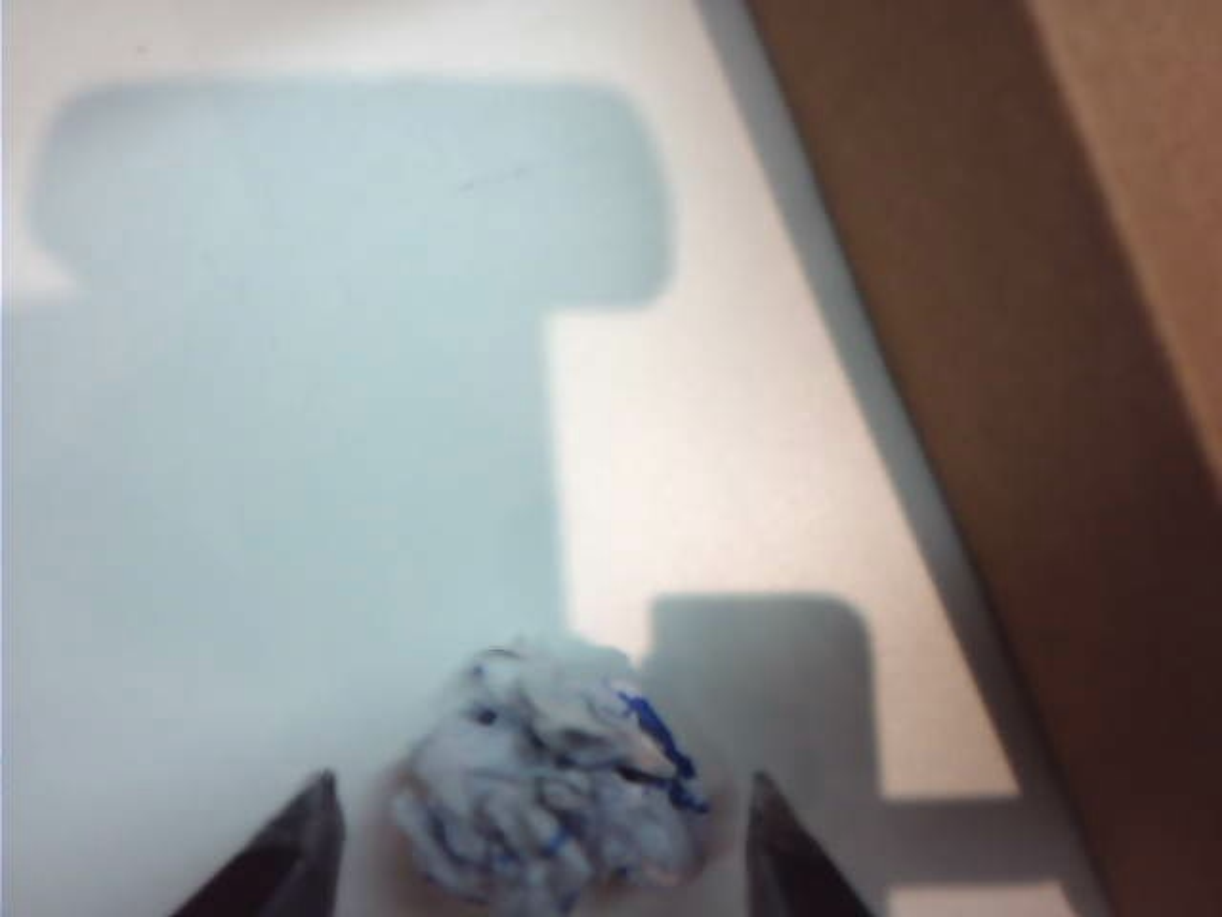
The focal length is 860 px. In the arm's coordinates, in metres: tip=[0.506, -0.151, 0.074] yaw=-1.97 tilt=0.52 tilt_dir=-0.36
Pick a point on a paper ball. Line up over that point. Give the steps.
Paper ball: pixel (556, 774)
Spot straight below the gripper: (558, 752)
Error right in the picture ~ -0.001 m
Error up in the picture ~ -0.004 m
Picture right, in the arm's axes = (cos(yaw), sin(yaw)) = (cos(-1.97), sin(-1.97)) = (-0.389, -0.921)
Picture up, in the arm's axes = (-sin(yaw), cos(yaw)) = (0.921, -0.389)
Move = error right * picture right + error up * picture up = -0.001 * (-0.389, -0.921) + (-0.004) * (0.921, -0.389) = (-0.003, 0.002) m
New position = tip + move = (0.506, -0.151) + (-0.003, 0.002) = (0.503, -0.149) m
Distance to move = sqrt((-0.003)**2 + 0.002**2) = 0.004 m
Lined up to begin with (within 0.02 m)? 0.004 < 0.02, so yes
